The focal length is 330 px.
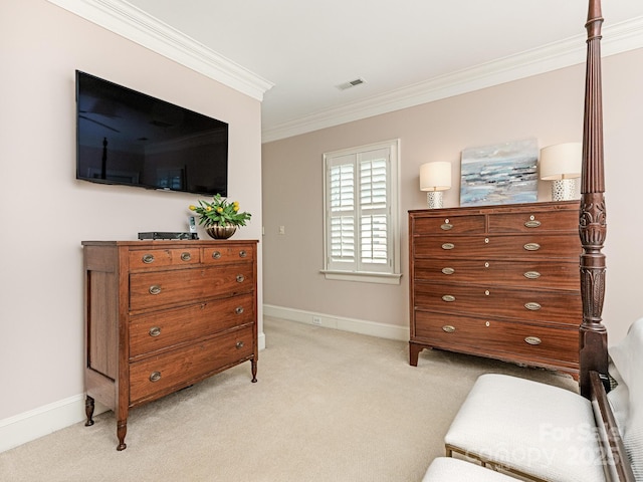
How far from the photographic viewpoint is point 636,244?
8.52 feet

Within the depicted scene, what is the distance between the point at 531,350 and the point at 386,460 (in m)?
1.51

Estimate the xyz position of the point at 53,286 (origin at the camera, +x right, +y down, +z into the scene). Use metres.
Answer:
(-1.66, 0.28, 2.04)

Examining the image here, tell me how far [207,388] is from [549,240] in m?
2.84

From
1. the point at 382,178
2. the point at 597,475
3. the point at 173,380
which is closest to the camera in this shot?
the point at 597,475

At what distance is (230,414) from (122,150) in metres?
1.94

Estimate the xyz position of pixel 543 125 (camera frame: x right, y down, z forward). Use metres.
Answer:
(2.00, -1.05, 2.96)

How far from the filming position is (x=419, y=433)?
1.95m

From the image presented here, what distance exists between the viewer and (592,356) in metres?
1.48

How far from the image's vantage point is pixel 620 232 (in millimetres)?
2648

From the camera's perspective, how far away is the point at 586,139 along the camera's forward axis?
1470 mm

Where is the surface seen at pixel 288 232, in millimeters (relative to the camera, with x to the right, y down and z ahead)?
(-473, -124, 4754)

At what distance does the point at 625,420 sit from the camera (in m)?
1.06

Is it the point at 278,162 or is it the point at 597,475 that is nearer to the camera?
the point at 597,475

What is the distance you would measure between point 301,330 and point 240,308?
1.74 m

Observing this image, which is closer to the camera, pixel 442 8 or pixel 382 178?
pixel 442 8

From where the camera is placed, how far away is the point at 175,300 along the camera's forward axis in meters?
2.10

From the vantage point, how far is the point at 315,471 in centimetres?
164

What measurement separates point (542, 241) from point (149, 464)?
2908mm

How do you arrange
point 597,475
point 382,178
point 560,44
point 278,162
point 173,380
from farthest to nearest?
point 278,162 > point 382,178 > point 560,44 > point 173,380 > point 597,475

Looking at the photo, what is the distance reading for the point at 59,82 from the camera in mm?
2068

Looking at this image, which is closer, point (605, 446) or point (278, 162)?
point (605, 446)

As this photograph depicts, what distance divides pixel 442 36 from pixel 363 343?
119 inches
